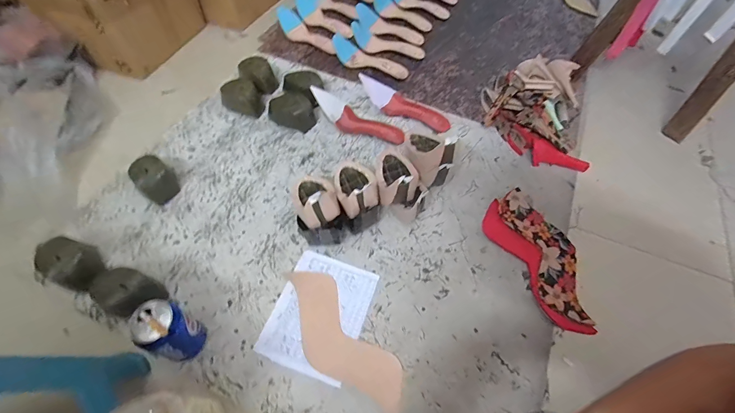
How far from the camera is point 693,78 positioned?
0.93 meters

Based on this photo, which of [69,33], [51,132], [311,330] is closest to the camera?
[311,330]

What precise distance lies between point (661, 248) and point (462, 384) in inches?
20.26

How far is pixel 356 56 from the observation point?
3.071 ft

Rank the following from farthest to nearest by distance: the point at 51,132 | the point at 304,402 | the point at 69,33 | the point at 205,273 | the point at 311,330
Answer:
the point at 69,33
the point at 51,132
the point at 205,273
the point at 311,330
the point at 304,402

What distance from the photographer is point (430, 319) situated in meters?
0.57

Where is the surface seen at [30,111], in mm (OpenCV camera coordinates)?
(-726, -206, 725)

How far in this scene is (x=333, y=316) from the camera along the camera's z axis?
561mm

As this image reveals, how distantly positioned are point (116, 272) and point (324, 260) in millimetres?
328

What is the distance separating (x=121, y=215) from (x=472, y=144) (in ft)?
2.52

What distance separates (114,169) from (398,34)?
833mm

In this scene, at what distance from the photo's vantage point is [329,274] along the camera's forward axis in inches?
23.74

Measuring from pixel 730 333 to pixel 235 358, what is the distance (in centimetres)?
87.0

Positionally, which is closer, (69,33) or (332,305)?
(332,305)

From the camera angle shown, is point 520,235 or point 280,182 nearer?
point 520,235

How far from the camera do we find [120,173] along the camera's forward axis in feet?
2.33

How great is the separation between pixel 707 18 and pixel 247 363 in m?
1.22

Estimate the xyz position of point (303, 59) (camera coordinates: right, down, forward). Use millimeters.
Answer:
(-178, -414, 942)

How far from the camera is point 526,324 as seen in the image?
566 mm

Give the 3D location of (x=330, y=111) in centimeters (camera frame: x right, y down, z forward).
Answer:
(-8.8, -22.4, 79.4)

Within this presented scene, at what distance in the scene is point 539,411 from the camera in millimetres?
494

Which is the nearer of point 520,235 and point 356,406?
point 356,406

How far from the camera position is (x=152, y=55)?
890 mm
